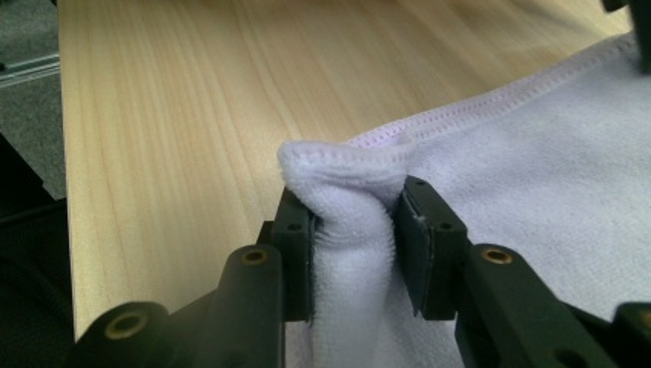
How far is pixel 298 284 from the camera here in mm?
74

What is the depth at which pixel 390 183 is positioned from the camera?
0.293 ft

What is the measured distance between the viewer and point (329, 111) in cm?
14.1

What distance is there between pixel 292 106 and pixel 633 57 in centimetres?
16.3

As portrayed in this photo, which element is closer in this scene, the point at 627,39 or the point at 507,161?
the point at 507,161

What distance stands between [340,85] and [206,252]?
0.090 metres

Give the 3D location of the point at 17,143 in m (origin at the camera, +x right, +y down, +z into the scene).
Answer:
(-0.844, -0.110, 0.910)

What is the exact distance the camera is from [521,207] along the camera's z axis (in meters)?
0.100

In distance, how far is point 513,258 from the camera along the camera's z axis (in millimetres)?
66

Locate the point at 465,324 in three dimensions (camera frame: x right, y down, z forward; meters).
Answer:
(0.029, 0.029, 0.068)

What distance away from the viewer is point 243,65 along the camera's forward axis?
0.152 metres

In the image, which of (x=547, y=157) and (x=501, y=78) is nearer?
(x=547, y=157)

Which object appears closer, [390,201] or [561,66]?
[390,201]

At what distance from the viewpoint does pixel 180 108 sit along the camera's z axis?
0.139 meters

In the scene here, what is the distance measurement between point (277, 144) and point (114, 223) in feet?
0.207

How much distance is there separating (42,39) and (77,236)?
139.7 centimetres

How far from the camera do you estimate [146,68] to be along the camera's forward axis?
14.9 centimetres

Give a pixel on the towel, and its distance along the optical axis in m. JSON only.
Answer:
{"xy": [538, 154], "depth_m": 0.115}
